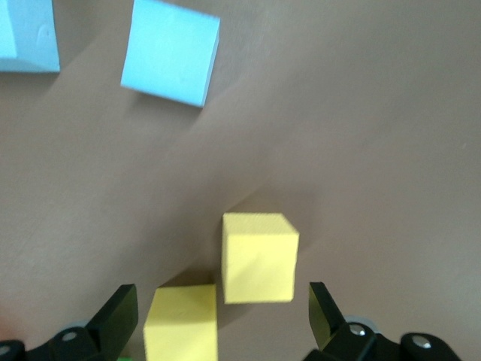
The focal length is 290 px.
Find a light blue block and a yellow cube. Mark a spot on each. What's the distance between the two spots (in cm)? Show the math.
Light blue block: at (174, 39), depth ≈ 20.5 cm
Yellow cube: at (259, 241), depth ≈ 24.2 cm
Gap across the image ≈ 16.2 cm
Depth gap = 24.2 - 20.5 = 3.7 cm
Straight-line distance = sqrt(gap across the image^2 + depth gap^2) = sqrt(16.2^2 + 3.7^2) = 16.6 cm
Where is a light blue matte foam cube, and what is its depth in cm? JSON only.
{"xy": [28, 50], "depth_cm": 21.2}
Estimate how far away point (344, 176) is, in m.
0.301
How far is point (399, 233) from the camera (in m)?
0.323
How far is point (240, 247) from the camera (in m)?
0.241
